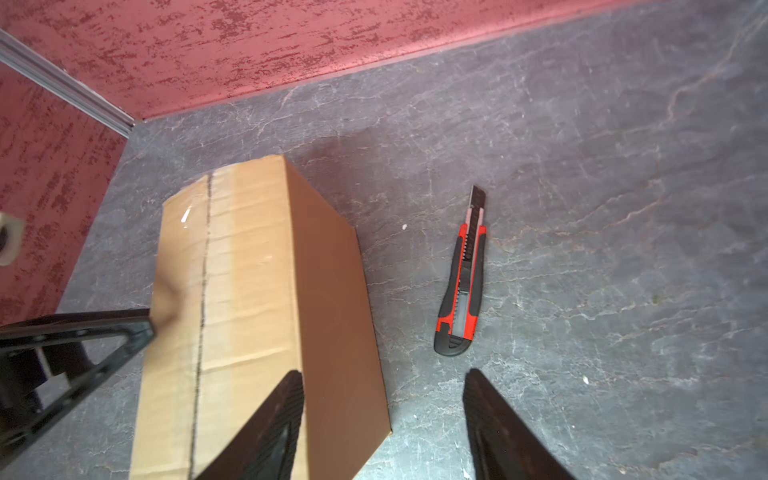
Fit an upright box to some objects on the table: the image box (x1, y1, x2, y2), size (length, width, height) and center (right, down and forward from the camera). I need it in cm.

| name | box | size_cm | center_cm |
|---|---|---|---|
| red black utility knife | [434, 186, 487, 356] | [18.0, 3.7, 1.7] | [9.5, 3.0, 30.8] |

